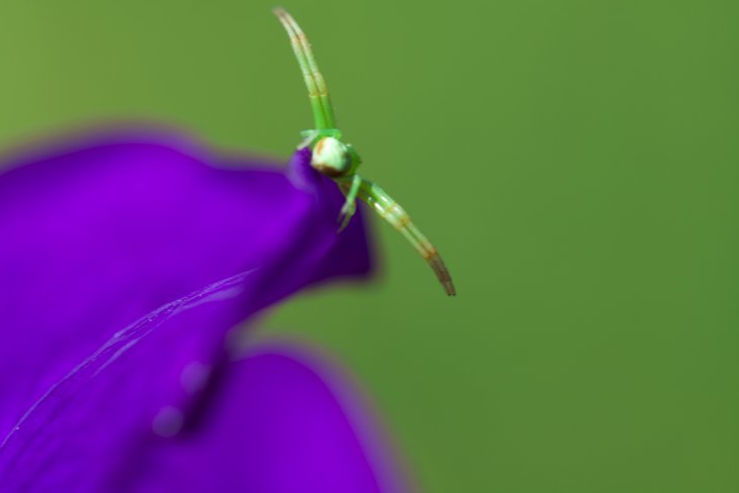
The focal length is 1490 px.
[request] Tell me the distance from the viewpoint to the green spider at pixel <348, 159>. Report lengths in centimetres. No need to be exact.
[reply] 6 cm
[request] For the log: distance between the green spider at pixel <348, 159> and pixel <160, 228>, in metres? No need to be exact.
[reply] 0.01 m
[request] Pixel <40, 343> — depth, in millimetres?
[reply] 67 mm
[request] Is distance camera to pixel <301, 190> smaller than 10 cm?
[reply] yep
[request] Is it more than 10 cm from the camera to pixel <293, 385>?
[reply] nope
